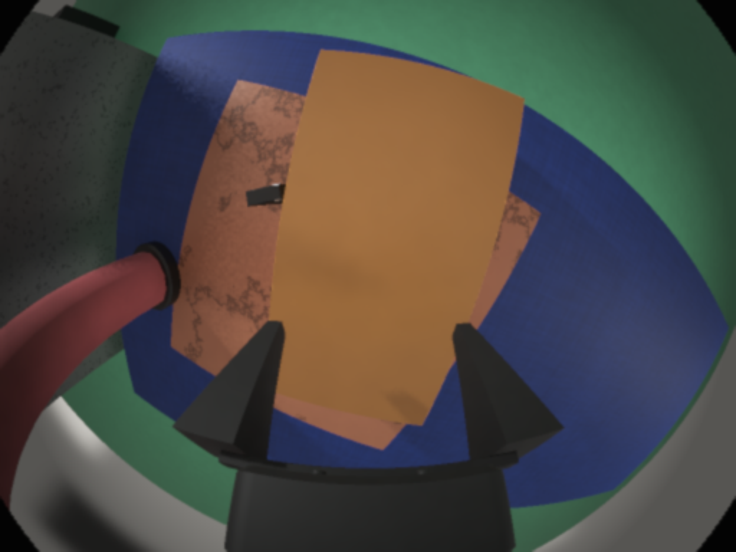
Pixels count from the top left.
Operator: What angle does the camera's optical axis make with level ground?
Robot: approximately 73°
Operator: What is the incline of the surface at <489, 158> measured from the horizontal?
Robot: approximately 0°
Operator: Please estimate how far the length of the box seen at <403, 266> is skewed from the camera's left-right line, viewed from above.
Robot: approximately 78°
